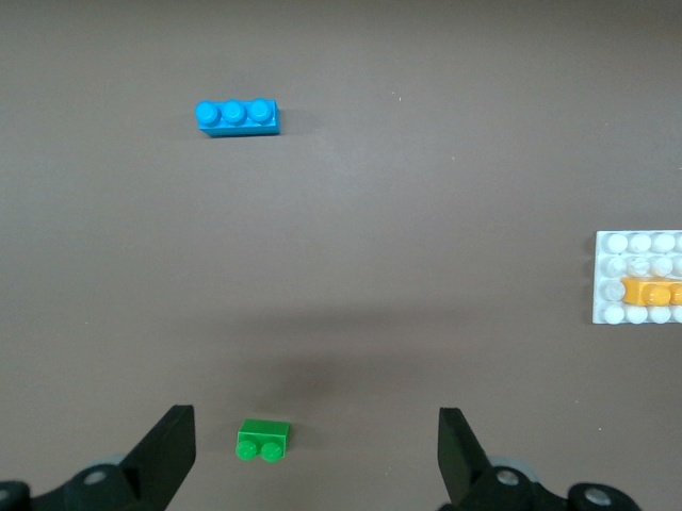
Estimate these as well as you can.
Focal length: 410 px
Determine the axial distance between the fingertips and the blue brick at [237, 116].
Options: 34cm | 16cm | 7cm

34cm

Determine the axial distance between the fingertips and the green brick at [262, 440].
Options: 34cm | 19cm | 11cm

34cm

distance left right from fingers to the blue brick at [237, 116]?
Options: 12cm to the left | 12cm to the right

12cm to the left

Is the tool tip left of the green brick at [262, 440]?
Options: No | Yes

No

Which vertical adjustment, up or down in the camera picture, aims the jaws straight at the blue brick at [237, 116]?
Options: down | up

up

